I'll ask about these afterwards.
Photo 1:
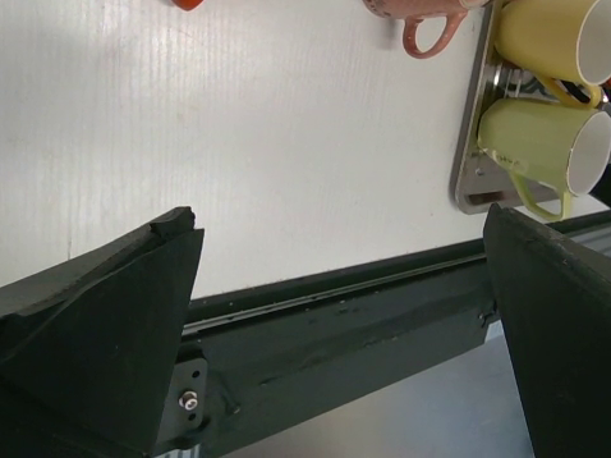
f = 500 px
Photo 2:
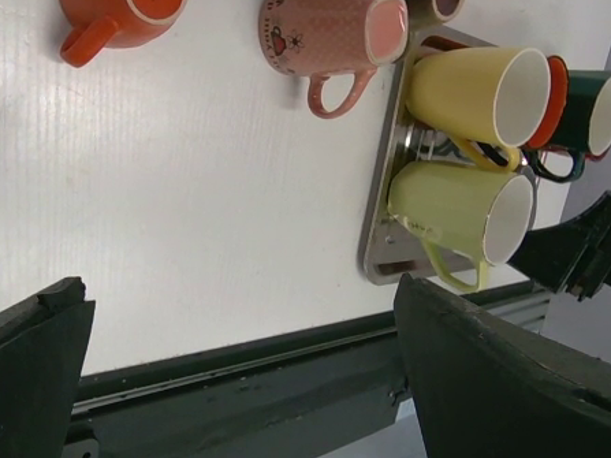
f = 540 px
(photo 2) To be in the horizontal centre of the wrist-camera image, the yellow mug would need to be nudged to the left.
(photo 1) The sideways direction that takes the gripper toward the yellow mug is right.
